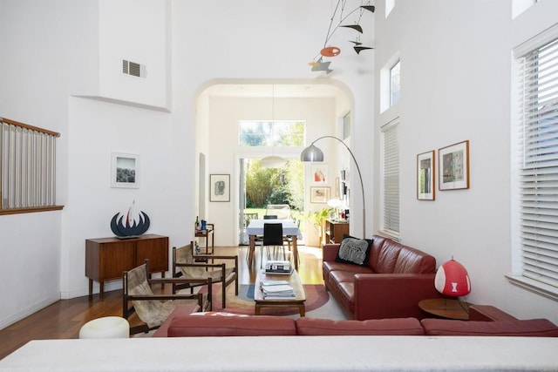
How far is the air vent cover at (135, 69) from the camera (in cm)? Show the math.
Edges: (122, 66), (146, 72)
Actual size ≈ 36.0 cm
Size in the image = sqrt((146 - 122)^2 + (72 - 66)^2) = 25 px
Focal length ≈ 370 px
Distance from the camera = focal length * actual size / size in the image = 370 * 36.0 / 25 = 532.8 cm
